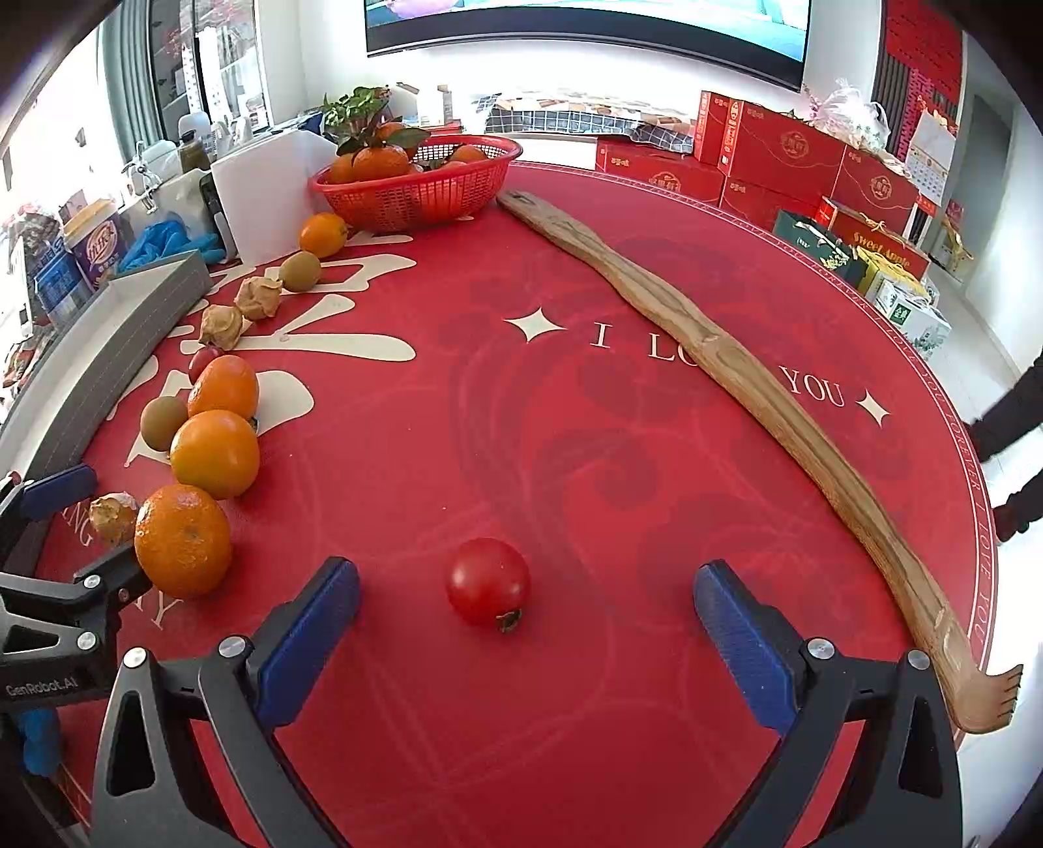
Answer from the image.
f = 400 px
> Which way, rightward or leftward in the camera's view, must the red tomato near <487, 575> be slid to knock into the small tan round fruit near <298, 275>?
leftward
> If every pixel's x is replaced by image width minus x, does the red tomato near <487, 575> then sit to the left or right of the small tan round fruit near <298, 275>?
left
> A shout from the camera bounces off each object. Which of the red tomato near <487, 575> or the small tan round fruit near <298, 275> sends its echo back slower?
the small tan round fruit
